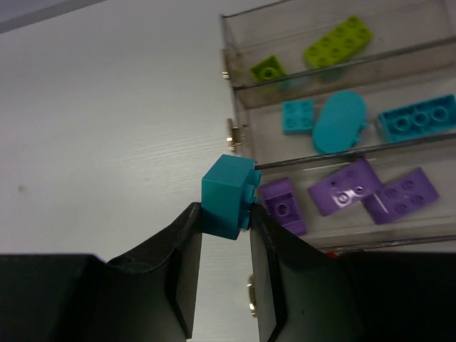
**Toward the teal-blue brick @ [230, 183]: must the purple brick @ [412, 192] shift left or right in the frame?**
left

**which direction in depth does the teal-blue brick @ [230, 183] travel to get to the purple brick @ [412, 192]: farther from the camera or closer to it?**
farther

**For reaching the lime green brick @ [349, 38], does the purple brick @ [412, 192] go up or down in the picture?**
up

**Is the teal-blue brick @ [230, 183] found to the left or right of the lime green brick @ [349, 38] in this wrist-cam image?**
left

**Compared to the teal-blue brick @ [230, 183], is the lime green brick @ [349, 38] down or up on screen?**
up

